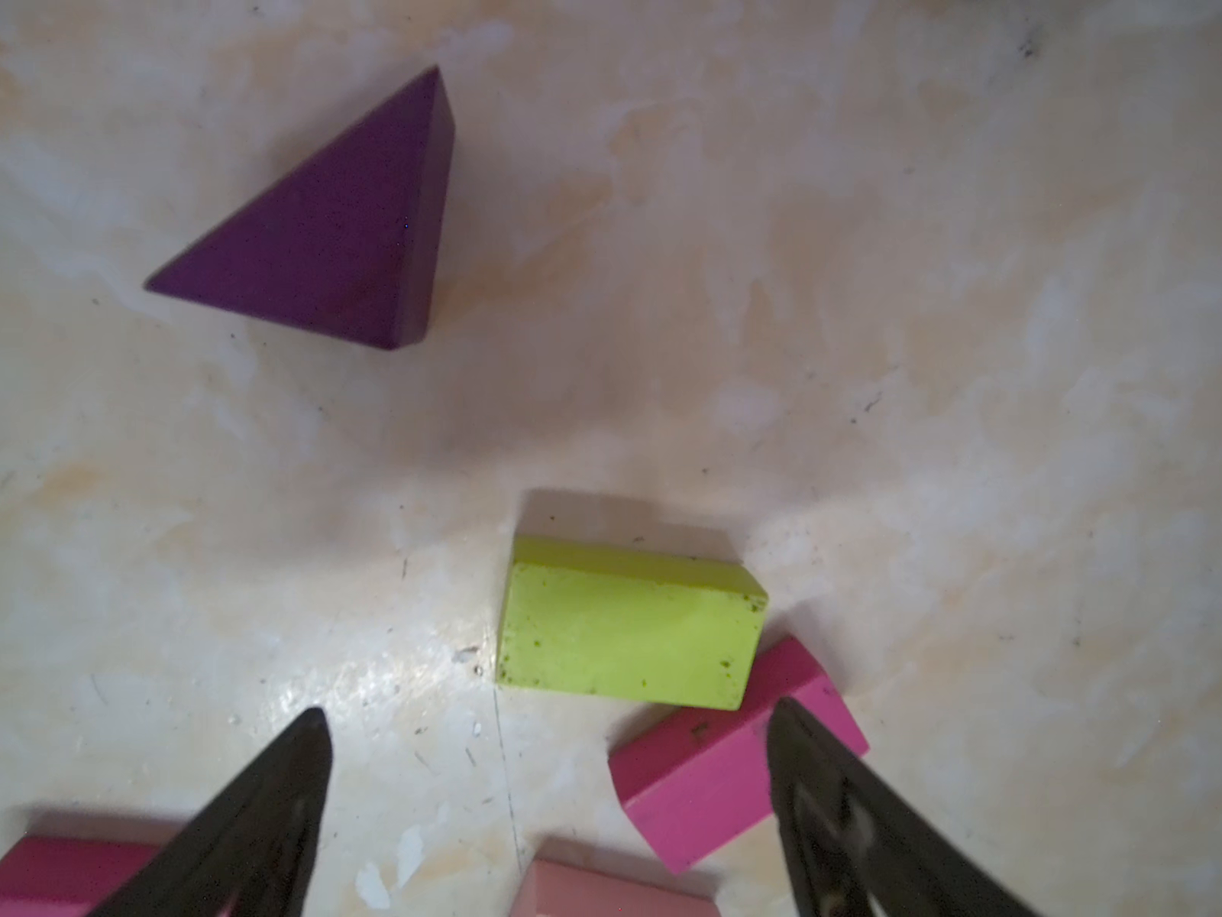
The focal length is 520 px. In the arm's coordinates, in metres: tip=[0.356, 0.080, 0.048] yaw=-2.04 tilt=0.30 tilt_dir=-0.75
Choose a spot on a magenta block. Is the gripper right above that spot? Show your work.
Magenta block: pixel (716, 785)
Where the gripper would land: (531, 667)
Offset right in the image: about 0.048 m
Offset up in the image: about -0.035 m
Image right, in the arm's axes = (cos(yaw), sin(yaw)) = (cos(-2.04), sin(-2.04)) = (-0.452, -0.892)
Image up, in the arm's axes = (-sin(yaw), cos(yaw)) = (0.892, -0.452)
Move = offset right * image right + offset up * image up = 0.048 * (-0.452, -0.892) + (-0.035) * (0.892, -0.452) = (-0.053, -0.027) m
Goal = tip + move = (0.356, 0.080) + (-0.053, -0.027) = (0.303, 0.053) m
Length of the move = sqrt((-0.053)^2 + (-0.027)^2) = 0.059 m
Lined up (within 0.02 m)? 0.059 >= 0.02, so no
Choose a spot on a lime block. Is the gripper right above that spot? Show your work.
Lime block: pixel (629, 626)
Where the gripper would land: (531, 667)
Offset right in the image: about 0.022 m
Offset up in the image: about 0.009 m
Image right, in the arm's axes = (cos(yaw), sin(yaw)) = (cos(-2.04), sin(-2.04)) = (-0.452, -0.892)
Image up, in the arm's axes = (-sin(yaw), cos(yaw)) = (0.892, -0.452)
Move = offset right * image right + offset up * image up = 0.022 * (-0.452, -0.892) + 0.009 * (0.892, -0.452) = (-0.002, -0.024) m
Goal = tip + move = (0.356, 0.080) + (-0.002, -0.024) = (0.354, 0.056) m
Length of the move = sqrt((-0.002)^2 + (-0.024)^2) = 0.024 m
Lined up (within 0.02 m)? 0.024 >= 0.02, so no
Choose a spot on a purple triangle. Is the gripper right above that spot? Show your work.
Purple triangle: pixel (334, 231)
Where the gripper would land: (531, 667)
Offset right in the image: about -0.034 m
Offset up in the image: about 0.085 m
Image right, in the arm's axes = (cos(yaw), sin(yaw)) = (cos(-2.04), sin(-2.04)) = (-0.452, -0.892)
Image up, in the arm's axes = (-sin(yaw), cos(yaw)) = (0.892, -0.452)
Move = offset right * image right + offset up * image up = -0.034 * (-0.452, -0.892) + 0.085 * (0.892, -0.452) = (0.091, -0.008) m
Goal = tip + move = (0.356, 0.080) + (0.091, -0.008) = (0.447, 0.072) m
Length of the move = sqrt(0.091^2 + (-0.008)^2) = 0.091 m
Lined up (within 0.02 m)? 0.091 >= 0.02, so no
